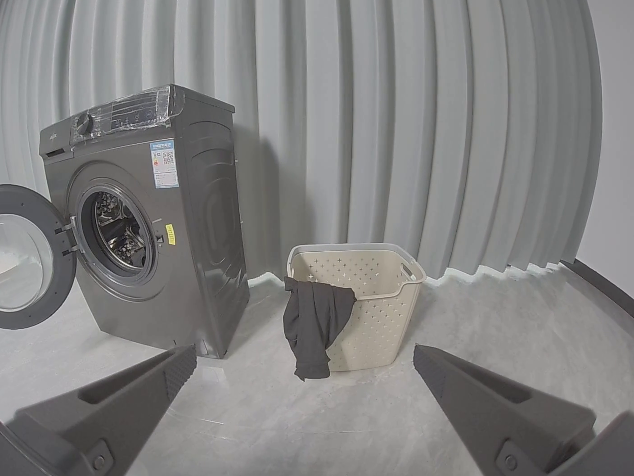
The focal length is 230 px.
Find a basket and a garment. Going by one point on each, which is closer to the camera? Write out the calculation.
Basket: pixel (384, 277), depth: about 81.4 cm
Garment: pixel (318, 310), depth: about 54.0 cm
Compare the depths: 54.0 < 81.4
Closer to the camera: garment
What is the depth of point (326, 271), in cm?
82.3
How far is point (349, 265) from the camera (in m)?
0.81
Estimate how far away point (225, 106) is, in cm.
73.2
